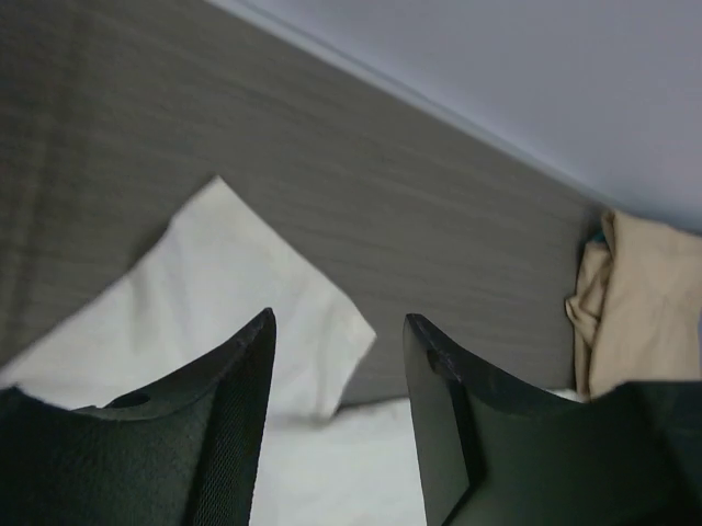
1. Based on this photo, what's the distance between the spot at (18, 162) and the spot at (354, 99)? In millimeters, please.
~235 millimeters
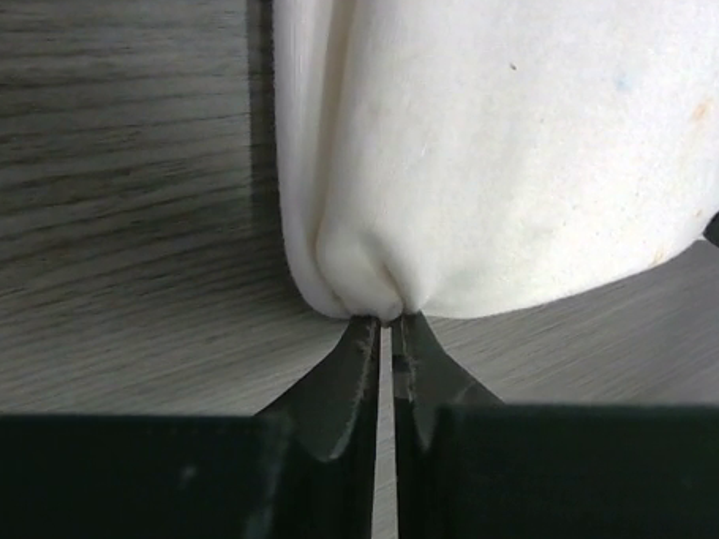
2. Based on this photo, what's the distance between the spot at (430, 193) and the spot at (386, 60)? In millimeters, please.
~28 millimeters
